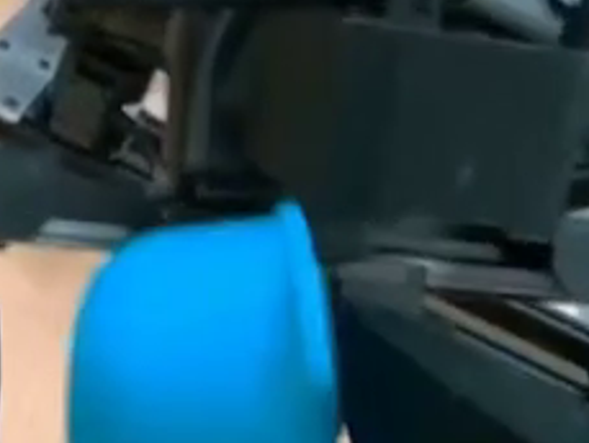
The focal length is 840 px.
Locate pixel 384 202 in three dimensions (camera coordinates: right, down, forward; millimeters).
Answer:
(14, -3, 145)

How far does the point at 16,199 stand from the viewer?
0.16 m

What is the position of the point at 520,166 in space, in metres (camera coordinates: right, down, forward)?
(0.036, -0.009, 0.151)

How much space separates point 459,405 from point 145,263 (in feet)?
0.16

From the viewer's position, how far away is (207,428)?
102mm

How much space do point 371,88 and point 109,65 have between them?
36.0cm

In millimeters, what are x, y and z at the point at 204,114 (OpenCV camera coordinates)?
(-20, -23, 181)

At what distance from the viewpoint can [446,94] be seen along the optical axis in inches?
5.71

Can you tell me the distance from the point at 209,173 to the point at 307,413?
0.08 m

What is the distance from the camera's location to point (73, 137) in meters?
0.49

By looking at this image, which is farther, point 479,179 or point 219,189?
point 219,189

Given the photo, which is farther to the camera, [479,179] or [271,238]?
[479,179]

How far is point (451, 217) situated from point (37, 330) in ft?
0.98

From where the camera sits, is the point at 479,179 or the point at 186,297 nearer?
the point at 186,297

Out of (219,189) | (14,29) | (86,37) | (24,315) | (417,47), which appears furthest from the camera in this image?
(14,29)

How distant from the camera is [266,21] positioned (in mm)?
174

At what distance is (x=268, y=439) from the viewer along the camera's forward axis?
10.2 centimetres

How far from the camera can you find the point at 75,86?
0.47 m

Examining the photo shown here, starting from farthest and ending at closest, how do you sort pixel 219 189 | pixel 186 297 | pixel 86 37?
pixel 86 37
pixel 219 189
pixel 186 297

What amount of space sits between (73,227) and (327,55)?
0.07m

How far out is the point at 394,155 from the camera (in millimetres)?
144

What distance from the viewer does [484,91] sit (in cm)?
14.7
